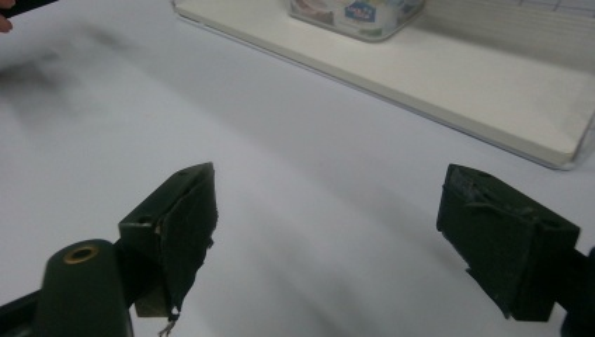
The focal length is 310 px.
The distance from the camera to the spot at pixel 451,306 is 13 cm.
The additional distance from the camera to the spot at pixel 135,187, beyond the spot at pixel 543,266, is 13 cm.
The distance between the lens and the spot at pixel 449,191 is 9 cm.
